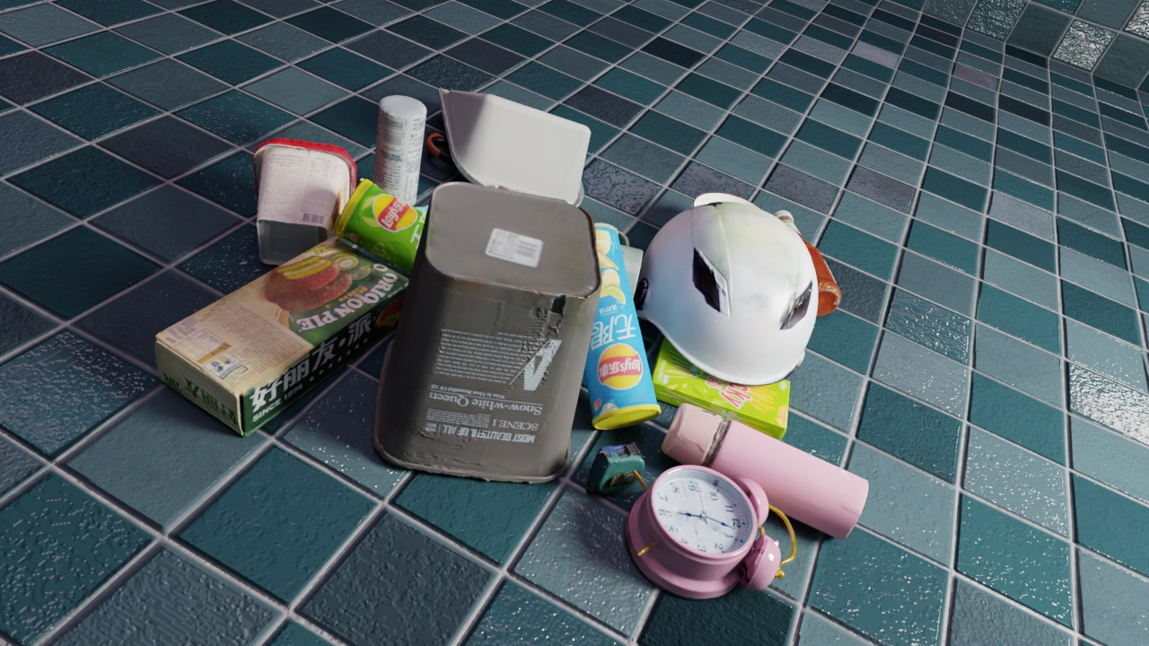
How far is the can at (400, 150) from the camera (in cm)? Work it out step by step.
Edge pixels: (404, 95), (392, 195)
Actual size across the view ~ 12.9 cm
Apparent size = sqrt((404 - 392)**2 + (195 - 95)**2) = 101 px
Focal length ~ 820 px
Distance from the camera = focal length * actual size / apparent size = 820 * 12.9 / 101 = 104.7 cm
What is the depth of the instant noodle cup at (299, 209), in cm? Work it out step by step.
Edge pixels: (280, 137), (280, 264)
Actual size across the view ~ 14.8 cm
Apparent size = 264 - 137 = 127 px
Distance from the camera = focal length * actual size / apparent size = 820 * 14.8 / 127 = 95.6 cm
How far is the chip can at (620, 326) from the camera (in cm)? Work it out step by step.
Edge pixels: (595, 222), (637, 424)
Actual size across the view ~ 21.9 cm
Apparent size = sqrt((637 - 595)**2 + (424 - 222)**2) = 206 px
Distance from the camera = focal length * actual size / apparent size = 820 * 21.9 / 206 = 87.2 cm
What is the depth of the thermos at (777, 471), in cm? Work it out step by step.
Edge pixels: (669, 427), (862, 513)
Actual size across the view ~ 21.5 cm
Apparent size = sqrt((862 - 669)**2 + (513 - 427)**2) = 211 px
Distance from the camera = focal length * actual size / apparent size = 820 * 21.5 / 211 = 83.6 cm
